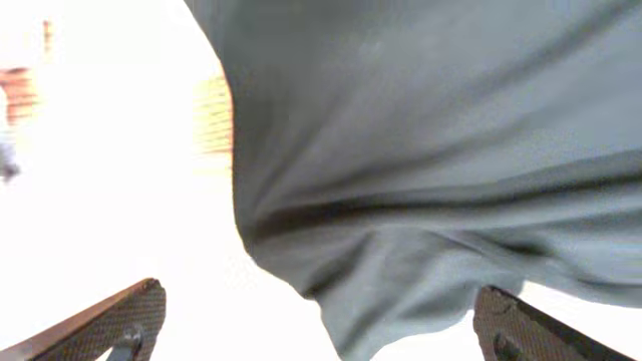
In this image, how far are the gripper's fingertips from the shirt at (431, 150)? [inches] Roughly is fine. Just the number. 5
